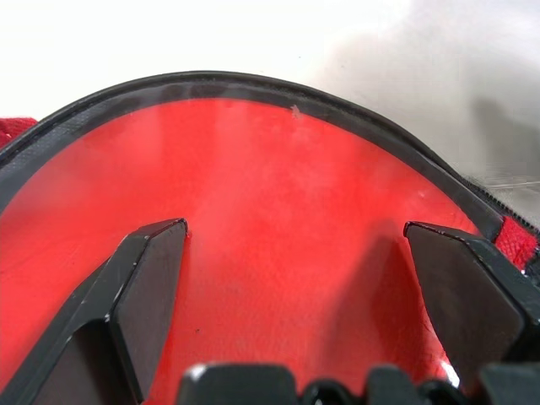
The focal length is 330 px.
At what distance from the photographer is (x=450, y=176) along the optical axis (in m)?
0.123

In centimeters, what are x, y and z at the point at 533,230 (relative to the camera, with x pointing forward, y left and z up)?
(10.9, -8.7, -0.9)

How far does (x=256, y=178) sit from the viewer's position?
0.394 ft

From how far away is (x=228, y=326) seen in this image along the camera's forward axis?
0.305ft

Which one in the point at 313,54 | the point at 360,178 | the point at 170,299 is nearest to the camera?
the point at 170,299

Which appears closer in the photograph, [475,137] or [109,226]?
[109,226]

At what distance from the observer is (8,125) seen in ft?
0.392

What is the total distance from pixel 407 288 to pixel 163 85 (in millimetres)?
117

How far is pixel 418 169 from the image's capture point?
126mm

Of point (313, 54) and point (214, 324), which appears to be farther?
point (313, 54)

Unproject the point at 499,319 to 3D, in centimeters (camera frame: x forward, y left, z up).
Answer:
(6.4, -4.5, -2.2)

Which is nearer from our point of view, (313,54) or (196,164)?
(196,164)

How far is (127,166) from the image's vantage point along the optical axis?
0.381 ft

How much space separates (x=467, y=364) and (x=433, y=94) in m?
0.137

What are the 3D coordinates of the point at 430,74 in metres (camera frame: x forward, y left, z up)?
(0.175, -0.085, 0.069)

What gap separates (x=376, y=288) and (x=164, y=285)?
0.062m

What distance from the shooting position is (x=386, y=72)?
0.172 meters

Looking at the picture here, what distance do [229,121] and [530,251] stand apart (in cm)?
11.1

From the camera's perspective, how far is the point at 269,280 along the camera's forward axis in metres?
0.101

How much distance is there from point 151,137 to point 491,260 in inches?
4.40

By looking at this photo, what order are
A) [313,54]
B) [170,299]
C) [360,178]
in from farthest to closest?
[313,54] > [360,178] > [170,299]

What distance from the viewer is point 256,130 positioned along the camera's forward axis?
0.130 meters

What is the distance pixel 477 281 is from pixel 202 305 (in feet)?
0.228
